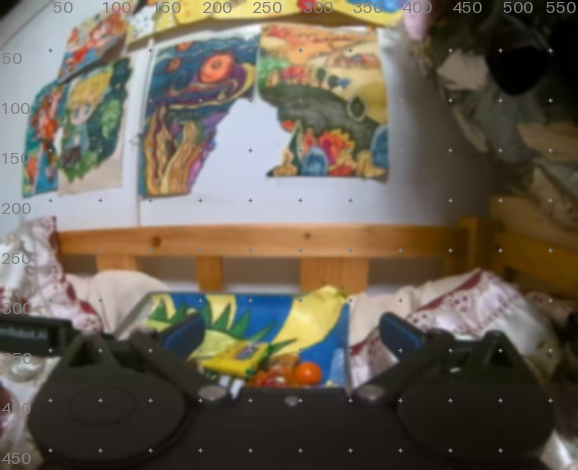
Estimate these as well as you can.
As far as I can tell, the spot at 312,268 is 46.3 cm from the camera.
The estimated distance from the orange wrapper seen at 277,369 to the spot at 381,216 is 35.4 cm.
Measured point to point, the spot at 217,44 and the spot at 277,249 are 48.0 cm apart.
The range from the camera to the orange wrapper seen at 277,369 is 29.8 cm.
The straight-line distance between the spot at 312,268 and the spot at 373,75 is 41.4 cm.
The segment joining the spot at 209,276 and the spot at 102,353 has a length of 42.5 cm.
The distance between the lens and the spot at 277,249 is 45.9 cm.
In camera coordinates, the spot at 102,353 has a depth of 6.2 cm.
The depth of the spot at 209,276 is 47.6 cm.
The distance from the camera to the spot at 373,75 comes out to 45.7 cm.
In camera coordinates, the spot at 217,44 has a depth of 45.7 cm.
